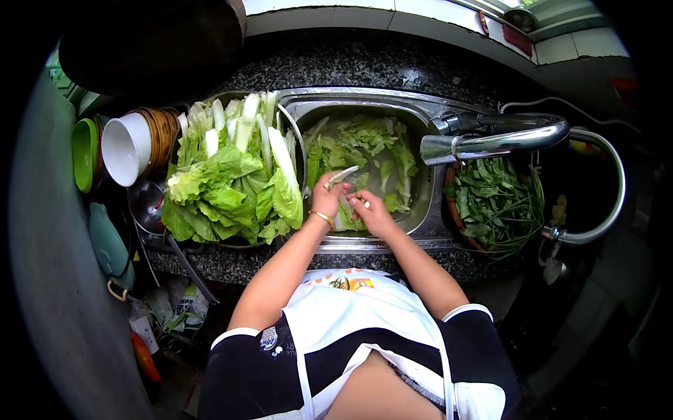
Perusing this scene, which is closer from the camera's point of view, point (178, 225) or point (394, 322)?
point (394, 322)

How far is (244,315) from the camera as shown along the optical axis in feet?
0.969

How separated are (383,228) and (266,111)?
0.310 m

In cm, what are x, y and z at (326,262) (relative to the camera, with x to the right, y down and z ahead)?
(-3.3, 10.6, 50.8)

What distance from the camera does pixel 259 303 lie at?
319 millimetres

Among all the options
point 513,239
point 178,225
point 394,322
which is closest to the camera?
point 394,322

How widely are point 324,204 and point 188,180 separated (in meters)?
0.258

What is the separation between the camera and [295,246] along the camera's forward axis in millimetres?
392

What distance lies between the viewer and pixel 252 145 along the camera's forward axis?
0.321 meters

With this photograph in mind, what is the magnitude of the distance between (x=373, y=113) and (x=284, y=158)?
0.938 feet

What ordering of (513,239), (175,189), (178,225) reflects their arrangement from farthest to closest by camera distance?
(513,239)
(178,225)
(175,189)

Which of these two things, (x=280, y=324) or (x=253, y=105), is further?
(x=253, y=105)

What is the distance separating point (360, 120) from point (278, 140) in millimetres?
249

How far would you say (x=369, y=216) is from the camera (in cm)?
43.7

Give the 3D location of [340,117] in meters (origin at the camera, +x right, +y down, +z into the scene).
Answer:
(0.000, -0.251, 0.494)

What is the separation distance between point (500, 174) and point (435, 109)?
0.212m

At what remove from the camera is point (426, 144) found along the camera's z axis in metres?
0.177

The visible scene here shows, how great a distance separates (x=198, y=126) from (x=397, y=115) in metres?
0.454

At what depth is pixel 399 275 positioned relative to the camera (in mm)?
518

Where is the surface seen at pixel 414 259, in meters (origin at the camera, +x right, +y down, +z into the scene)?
(0.142, 0.079, 0.396)

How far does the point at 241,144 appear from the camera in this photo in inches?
11.89

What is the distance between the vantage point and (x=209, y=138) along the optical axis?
0.301m
